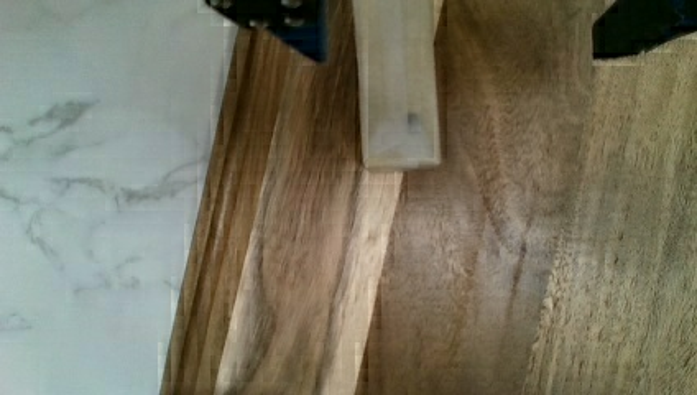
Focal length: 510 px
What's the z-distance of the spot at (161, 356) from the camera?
25.9 centimetres from the camera.
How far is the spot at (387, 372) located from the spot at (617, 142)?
That's roughly 14.7 centimetres.
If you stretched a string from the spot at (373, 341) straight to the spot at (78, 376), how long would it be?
Roughly 15.6 centimetres.
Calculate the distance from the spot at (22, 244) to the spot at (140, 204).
My estimate is 6.8 centimetres.
